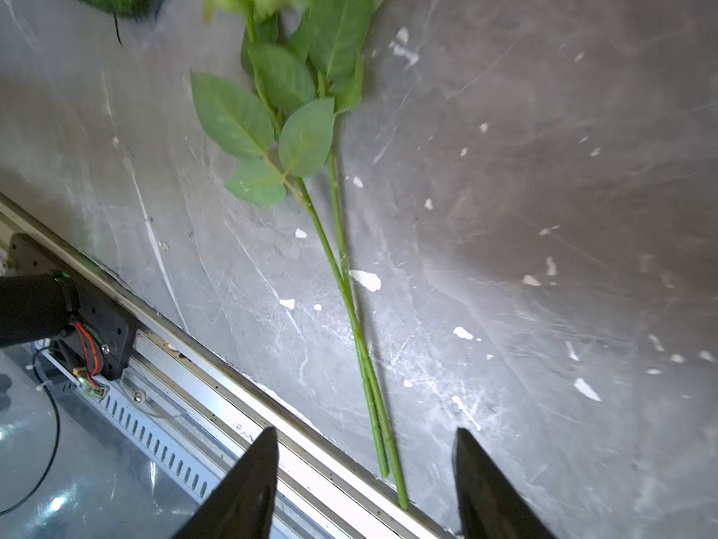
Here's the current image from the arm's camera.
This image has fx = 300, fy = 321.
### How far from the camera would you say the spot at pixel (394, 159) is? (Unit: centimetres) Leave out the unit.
21.4

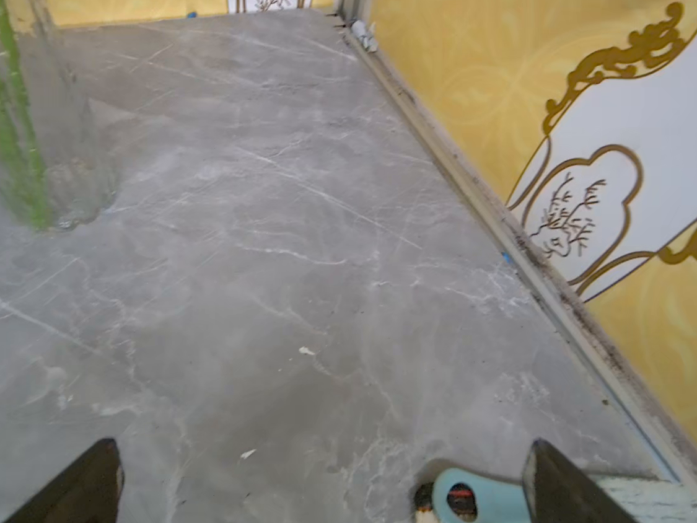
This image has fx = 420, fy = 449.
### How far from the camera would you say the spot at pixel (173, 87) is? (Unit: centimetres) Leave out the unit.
39.8

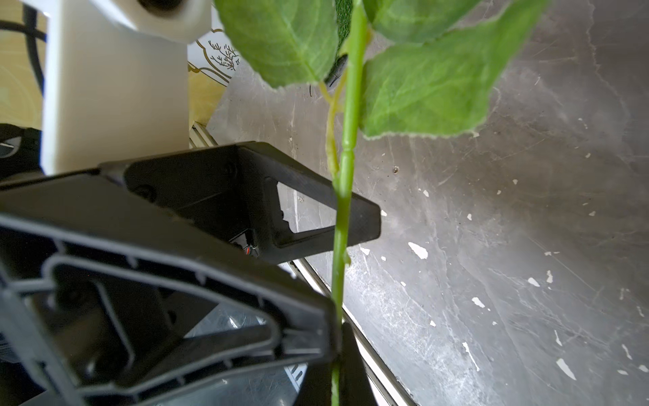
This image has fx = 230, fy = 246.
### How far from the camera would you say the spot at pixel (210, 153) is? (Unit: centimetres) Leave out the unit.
11.0

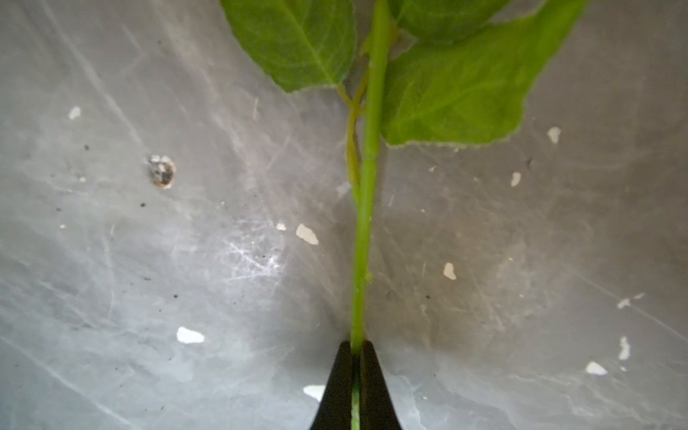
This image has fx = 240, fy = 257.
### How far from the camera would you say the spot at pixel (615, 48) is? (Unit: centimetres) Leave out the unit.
7.3

